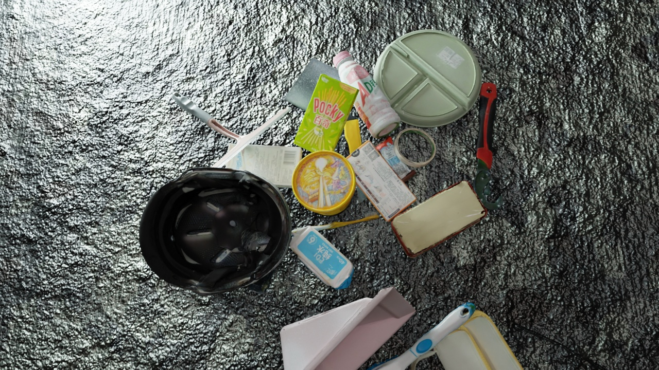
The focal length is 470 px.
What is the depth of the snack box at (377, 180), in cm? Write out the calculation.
Edges: (354, 150), (403, 210)
Physical span ≈ 15.4 cm
Apparent span = √((403 - 354)² + (210 - 150)²) = 77 px
Depth = focal length × physical span / apparent span = 470 × 15.4 / 77 = 94.0 cm
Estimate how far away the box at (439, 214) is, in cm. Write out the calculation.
Edges: (398, 240), (477, 196)
Physical span ≈ 17.2 cm
Apparent span = √((477 - 398)² + (240 - 196)²) = 90 px
Depth = focal length × physical span / apparent span = 470 × 17.2 / 90 = 89.8 cm
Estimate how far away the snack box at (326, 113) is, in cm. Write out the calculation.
Edges: (340, 81), (311, 152)
Physical span ≈ 15.7 cm
Apparent span = √((340 - 311)² + (152 - 81)²) = 77 px
Depth = focal length × physical span / apparent span = 470 × 15.7 / 77 = 95.8 cm
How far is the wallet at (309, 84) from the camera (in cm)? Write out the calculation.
Edges: (328, 64), (298, 107)
Physical span ≈ 11.4 cm
Apparent span = √((328 - 298)² + (107 - 64)²) = 52 px
Depth = focal length × physical span / apparent span = 470 × 11.4 / 52 = 103.0 cm
